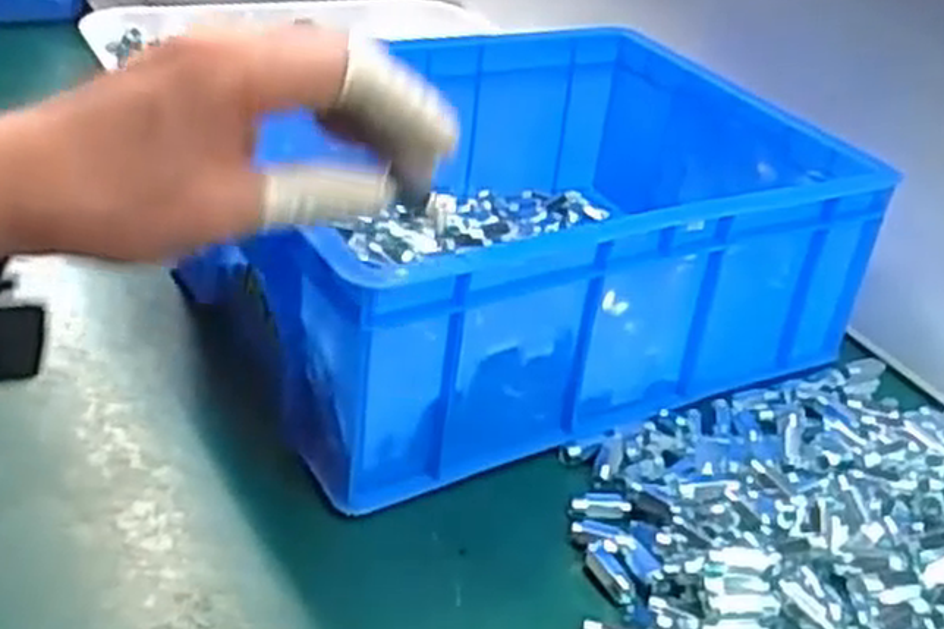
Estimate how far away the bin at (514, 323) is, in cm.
64.3
